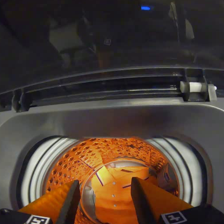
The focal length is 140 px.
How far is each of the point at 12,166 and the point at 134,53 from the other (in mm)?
246

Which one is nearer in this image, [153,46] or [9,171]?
[153,46]

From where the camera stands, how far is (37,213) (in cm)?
6.3

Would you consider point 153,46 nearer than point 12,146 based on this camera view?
Yes

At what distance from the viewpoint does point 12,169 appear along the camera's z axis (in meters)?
0.160

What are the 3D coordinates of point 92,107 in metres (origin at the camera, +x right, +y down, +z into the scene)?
(-0.023, -0.007, 0.160)

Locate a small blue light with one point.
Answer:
(145, 8)

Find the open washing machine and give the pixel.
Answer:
(121, 124)

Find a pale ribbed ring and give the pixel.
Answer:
(38, 168)

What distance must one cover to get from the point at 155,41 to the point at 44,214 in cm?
19.4

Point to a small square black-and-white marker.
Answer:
(37,222)

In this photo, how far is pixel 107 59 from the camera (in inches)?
5.65

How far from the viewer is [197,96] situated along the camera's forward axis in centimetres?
13.1

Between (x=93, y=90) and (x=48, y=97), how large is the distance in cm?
7.1

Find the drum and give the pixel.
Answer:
(99, 155)

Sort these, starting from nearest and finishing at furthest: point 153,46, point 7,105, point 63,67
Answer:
1. point 153,46
2. point 63,67
3. point 7,105

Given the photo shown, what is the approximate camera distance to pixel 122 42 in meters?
0.126

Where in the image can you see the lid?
(99,27)

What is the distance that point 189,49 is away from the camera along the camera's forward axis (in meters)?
0.118

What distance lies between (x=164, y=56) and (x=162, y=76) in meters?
0.029

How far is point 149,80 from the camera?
15.7cm

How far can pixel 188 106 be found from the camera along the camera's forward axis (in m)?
0.131

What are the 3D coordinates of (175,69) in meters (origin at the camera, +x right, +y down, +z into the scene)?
(0.071, -0.055, 0.139)
